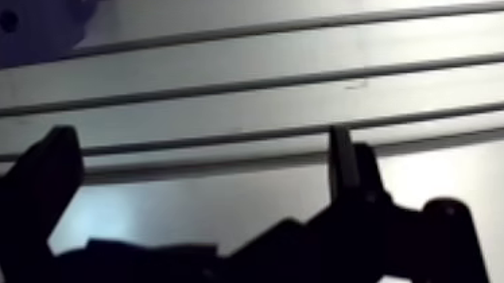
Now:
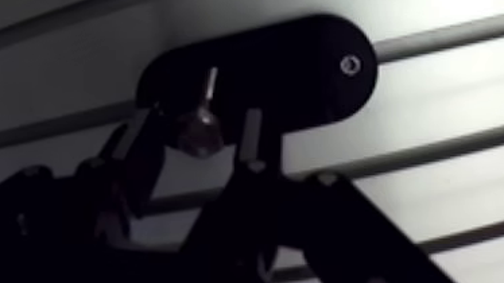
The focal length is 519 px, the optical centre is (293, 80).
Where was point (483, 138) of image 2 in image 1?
[488, 7]
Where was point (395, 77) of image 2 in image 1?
out of view
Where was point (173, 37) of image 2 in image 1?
out of view
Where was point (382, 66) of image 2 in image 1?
out of view
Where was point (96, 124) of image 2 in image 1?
out of view
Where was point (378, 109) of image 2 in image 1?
out of view
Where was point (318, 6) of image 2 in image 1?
out of view
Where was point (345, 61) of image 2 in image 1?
out of view
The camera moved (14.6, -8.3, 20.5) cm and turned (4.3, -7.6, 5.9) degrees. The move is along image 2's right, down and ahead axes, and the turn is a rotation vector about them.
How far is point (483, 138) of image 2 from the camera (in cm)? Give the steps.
Match in image 1: (488, 7)
Lens distortion: too large to triangulate
Depth ~ 22.8 cm
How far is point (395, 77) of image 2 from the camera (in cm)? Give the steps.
Match in image 1: out of view, so can't triangulate
Depth ~ 21.9 cm
